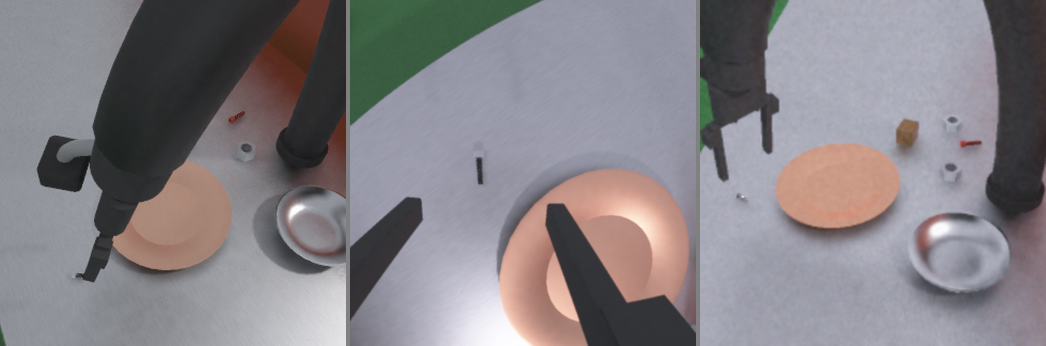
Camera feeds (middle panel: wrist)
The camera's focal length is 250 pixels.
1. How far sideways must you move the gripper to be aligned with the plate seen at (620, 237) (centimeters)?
Right: 12.4cm
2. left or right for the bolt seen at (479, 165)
Left
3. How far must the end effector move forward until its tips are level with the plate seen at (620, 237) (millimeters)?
About 72mm
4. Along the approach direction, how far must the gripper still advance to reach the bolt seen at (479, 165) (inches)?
About 3.4in
